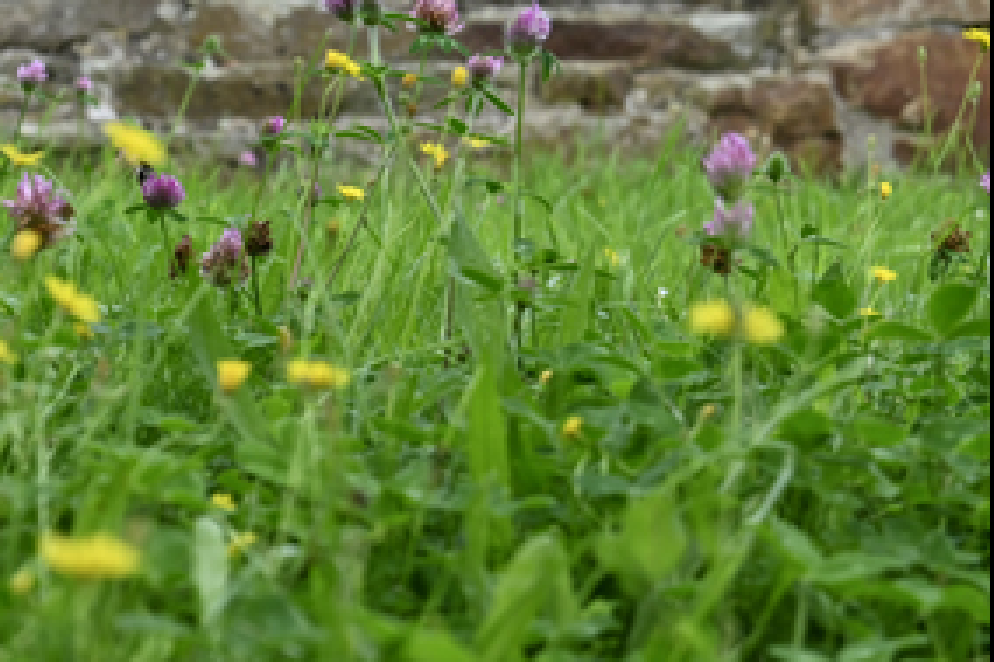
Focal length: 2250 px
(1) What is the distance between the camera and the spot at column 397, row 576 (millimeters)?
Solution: 597 mm
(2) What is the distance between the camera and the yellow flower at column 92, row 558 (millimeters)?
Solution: 529 mm
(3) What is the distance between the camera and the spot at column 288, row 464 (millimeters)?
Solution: 606 mm
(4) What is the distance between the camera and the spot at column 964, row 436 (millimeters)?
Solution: 610 mm
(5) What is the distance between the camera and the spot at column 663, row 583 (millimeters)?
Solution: 585 mm
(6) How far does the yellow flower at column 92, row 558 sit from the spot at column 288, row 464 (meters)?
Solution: 0.092 m
